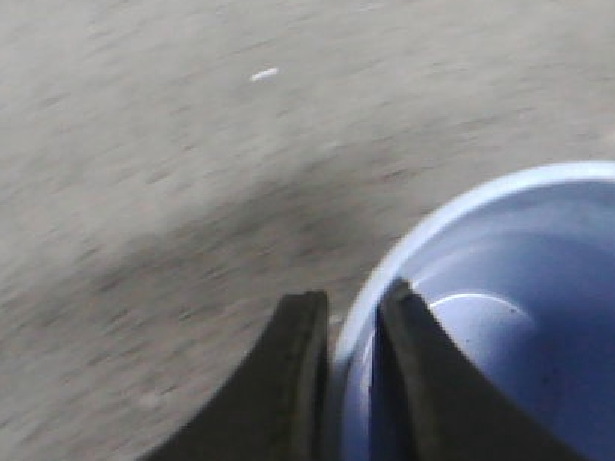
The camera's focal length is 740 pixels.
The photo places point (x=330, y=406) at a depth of 114 mm.
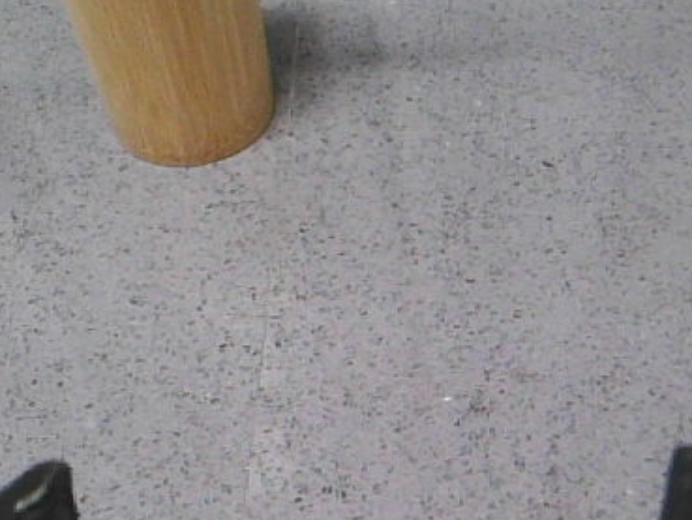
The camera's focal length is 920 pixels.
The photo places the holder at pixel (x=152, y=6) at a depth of 366 mm.
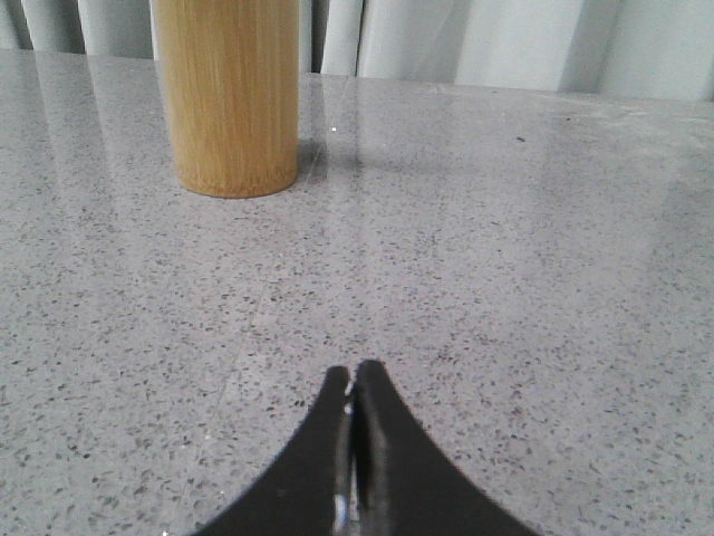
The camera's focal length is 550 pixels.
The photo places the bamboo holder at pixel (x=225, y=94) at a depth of 307 mm.
